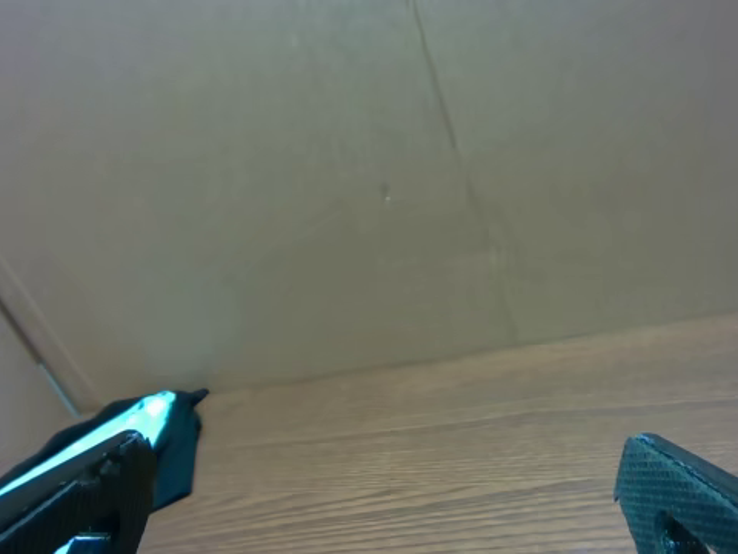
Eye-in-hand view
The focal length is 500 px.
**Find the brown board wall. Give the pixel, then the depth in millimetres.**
(391, 183), 609 mm

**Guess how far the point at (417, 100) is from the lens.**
That's 561 mm.

